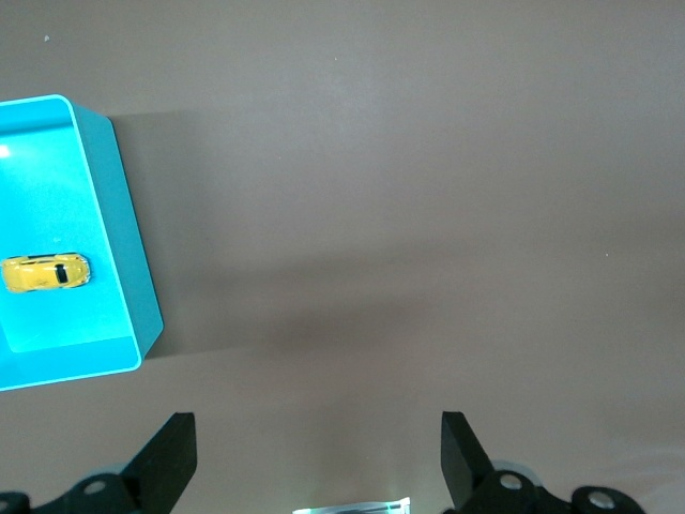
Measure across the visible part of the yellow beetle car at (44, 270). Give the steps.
Physical size ≈ 4.5 cm
Edge pixels: (44, 254), (46, 289)
Size in pixels = √((46 − 44)² + (289 − 254)²) = 35 px
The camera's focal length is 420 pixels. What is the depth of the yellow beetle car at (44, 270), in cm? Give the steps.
Depth = focal length × physical size / size in pixels = 420 × 4.5 / 35 = 54.0 cm
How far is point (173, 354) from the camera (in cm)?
61.1
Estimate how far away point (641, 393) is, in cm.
66.6
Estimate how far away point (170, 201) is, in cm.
55.8
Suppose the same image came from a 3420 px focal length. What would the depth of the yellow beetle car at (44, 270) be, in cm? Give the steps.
Depth = focal length × physical size / size in pixels = 3420 × 4.5 / 35 = 439.7 cm
